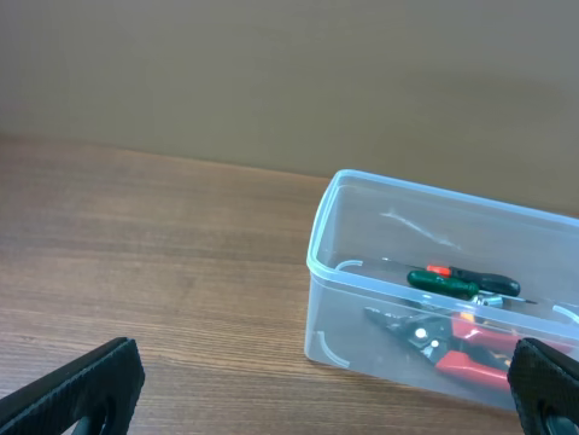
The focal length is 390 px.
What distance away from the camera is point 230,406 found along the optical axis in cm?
26.8

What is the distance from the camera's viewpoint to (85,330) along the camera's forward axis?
1.031ft

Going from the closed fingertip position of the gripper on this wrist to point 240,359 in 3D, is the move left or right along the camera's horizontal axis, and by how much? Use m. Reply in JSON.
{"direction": "left", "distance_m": 0.045}

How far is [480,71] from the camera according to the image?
1.754ft

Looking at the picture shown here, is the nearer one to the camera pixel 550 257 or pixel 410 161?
pixel 550 257

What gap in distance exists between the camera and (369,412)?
27.2cm

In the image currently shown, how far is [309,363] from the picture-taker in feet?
1.00

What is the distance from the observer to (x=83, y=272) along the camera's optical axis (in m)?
0.37

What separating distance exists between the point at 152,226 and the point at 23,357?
0.19 metres

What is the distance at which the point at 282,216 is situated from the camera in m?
0.50

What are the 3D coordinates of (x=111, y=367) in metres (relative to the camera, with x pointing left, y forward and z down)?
(0.038, 0.087, 0.032)

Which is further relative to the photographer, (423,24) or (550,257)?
(423,24)

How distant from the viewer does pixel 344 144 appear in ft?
1.98

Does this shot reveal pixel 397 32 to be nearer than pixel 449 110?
Yes

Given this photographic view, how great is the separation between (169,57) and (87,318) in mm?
383

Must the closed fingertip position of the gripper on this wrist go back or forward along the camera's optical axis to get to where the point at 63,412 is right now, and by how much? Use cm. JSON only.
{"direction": "back", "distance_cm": 2.2}

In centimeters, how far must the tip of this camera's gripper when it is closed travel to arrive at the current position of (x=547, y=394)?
4.9

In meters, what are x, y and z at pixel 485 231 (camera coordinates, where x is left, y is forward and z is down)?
(-0.203, 0.387, 0.014)

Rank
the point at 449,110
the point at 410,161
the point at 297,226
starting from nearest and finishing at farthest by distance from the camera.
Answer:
1. the point at 297,226
2. the point at 449,110
3. the point at 410,161

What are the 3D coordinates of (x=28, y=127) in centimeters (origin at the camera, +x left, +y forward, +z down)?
(39.1, 62.8, -13.6)

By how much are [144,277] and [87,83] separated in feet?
1.18

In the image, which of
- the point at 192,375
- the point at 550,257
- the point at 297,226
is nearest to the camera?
the point at 192,375

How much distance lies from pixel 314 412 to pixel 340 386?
0.102 ft

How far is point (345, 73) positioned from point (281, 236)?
25.9cm

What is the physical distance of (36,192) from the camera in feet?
1.60

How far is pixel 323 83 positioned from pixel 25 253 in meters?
0.41

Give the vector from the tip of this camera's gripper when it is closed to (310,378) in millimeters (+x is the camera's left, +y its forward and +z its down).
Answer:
(-8, 198, 87)
